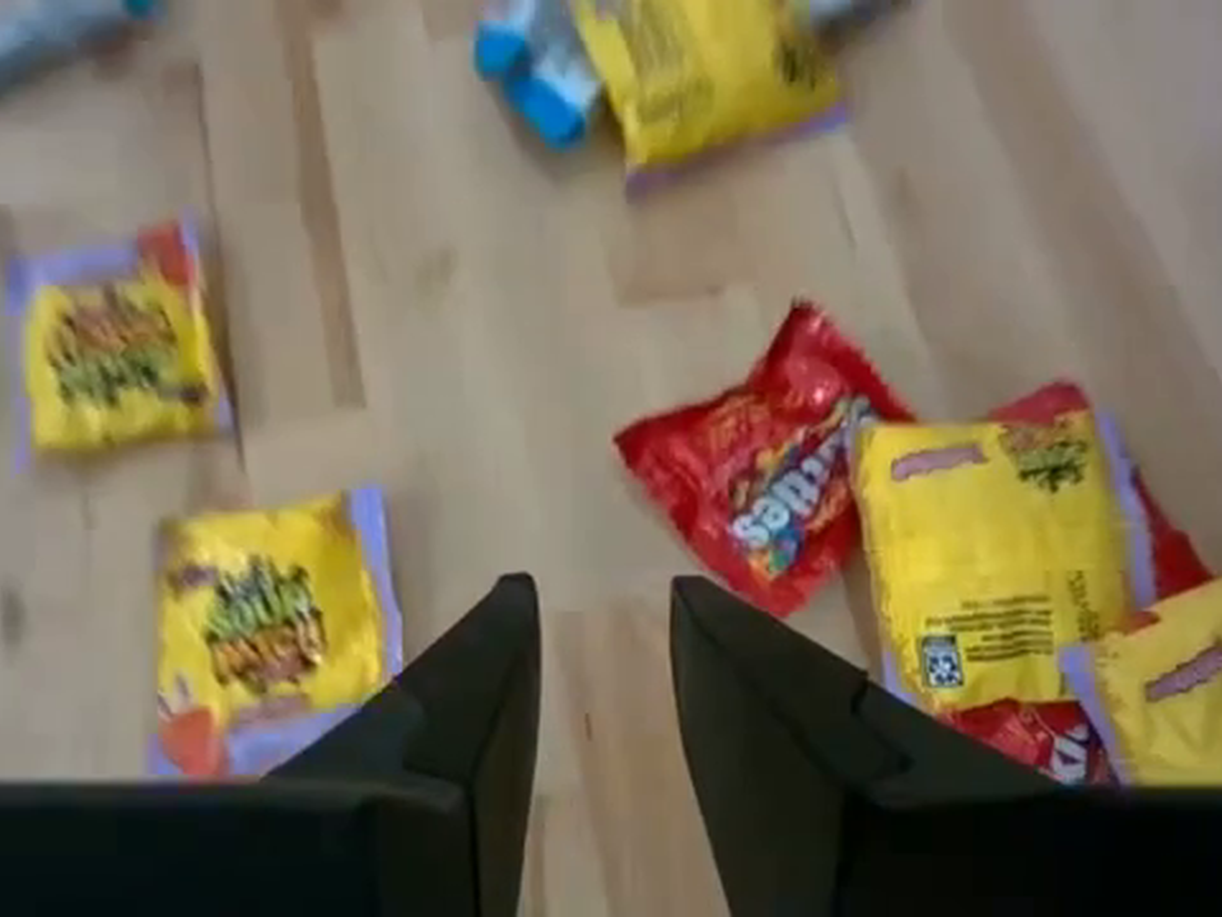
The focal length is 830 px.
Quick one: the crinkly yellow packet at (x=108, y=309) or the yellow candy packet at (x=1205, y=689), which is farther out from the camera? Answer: The crinkly yellow packet.
